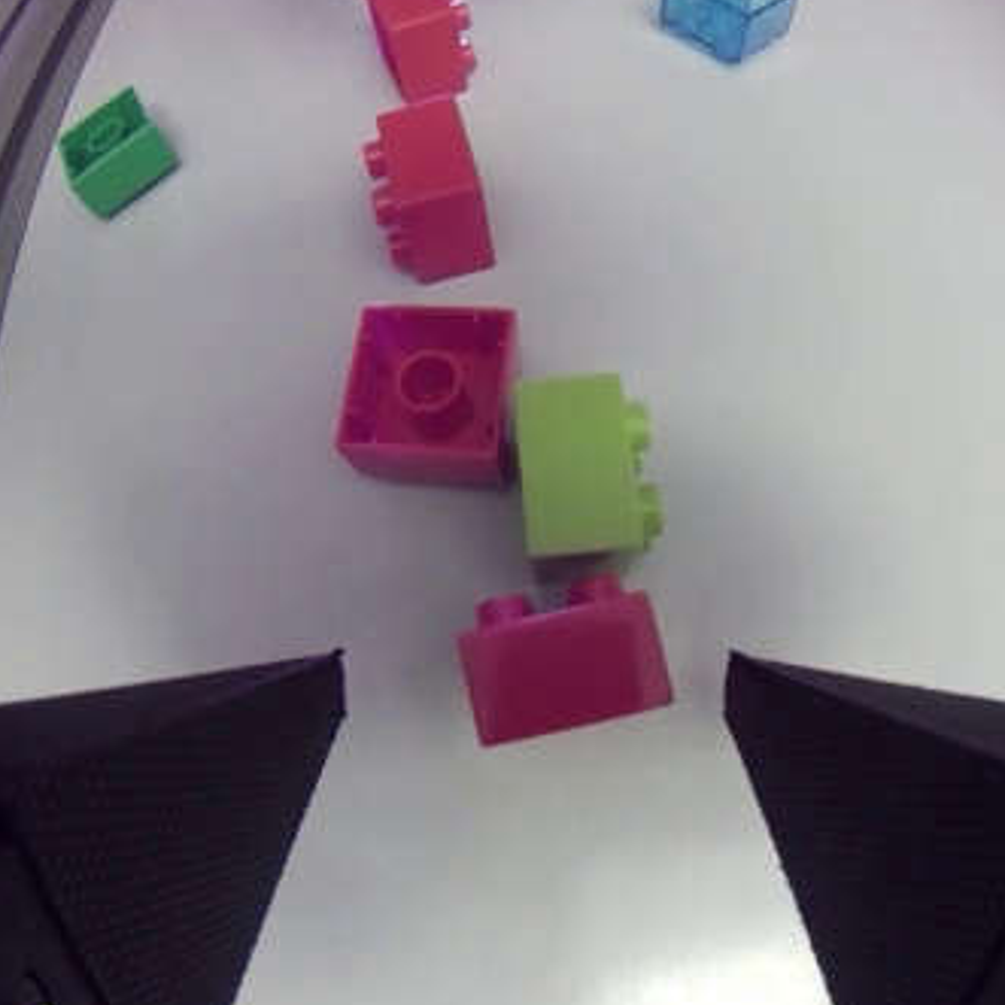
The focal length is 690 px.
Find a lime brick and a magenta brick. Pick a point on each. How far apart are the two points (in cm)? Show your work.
Lime brick: at (587, 463), depth ≈ 11.7 cm
Magenta brick: at (563, 657), depth ≈ 10.8 cm
Difference in the image plane ≈ 3.2 cm
Depth difference = 11.7 - 10.8 = 0.9 cm
Total distance = sqrt(difference in the image plane^2 + depth difference^2) = sqrt(3.2^2 + 0.9^2) = 3.3 cm
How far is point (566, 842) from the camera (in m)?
0.127
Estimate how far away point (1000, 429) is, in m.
0.147
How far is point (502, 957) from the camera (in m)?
0.121
